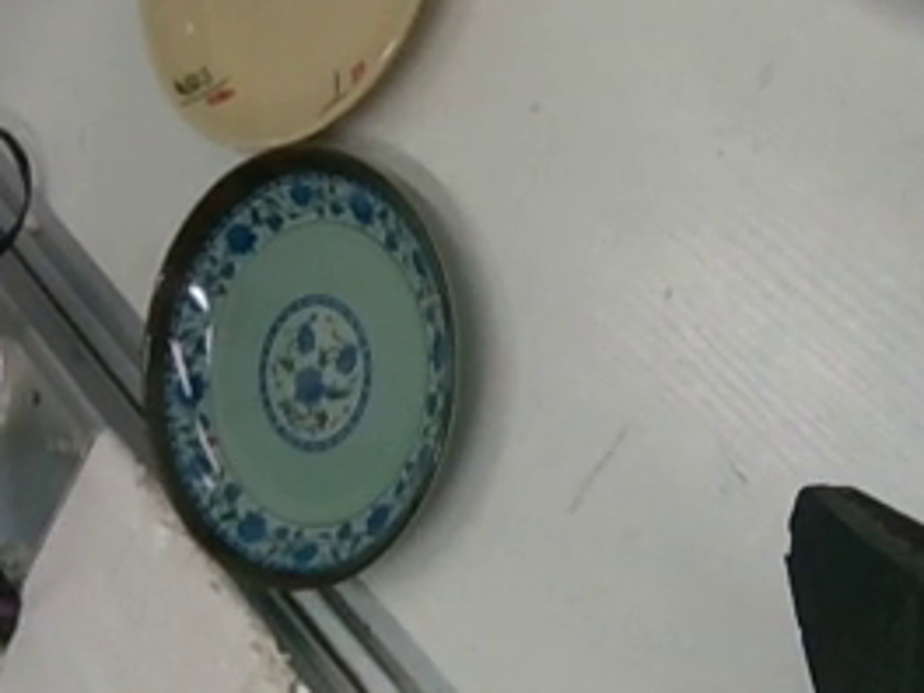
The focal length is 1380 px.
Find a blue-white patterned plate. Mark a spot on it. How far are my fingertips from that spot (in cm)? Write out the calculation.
Where the fingertips would meet: at (373, 520), depth ≈ 14.9 cm
Blue-white patterned plate: at (299, 390), depth ≈ 47.8 cm
Ahead = object depth - fingertip depth = 47.8 - 14.9 = 32.9 cm
Right of the fingertips ≈ -3.0 cm
Down from the fingertips ≈ 0.7 cm
Total distance = √(ahead² + right² + down²) = √(32.9² + (-3.0)² + 0.7²) = 33.0 cm
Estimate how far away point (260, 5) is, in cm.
50.3
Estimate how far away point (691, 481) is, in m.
0.380
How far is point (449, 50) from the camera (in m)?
0.447
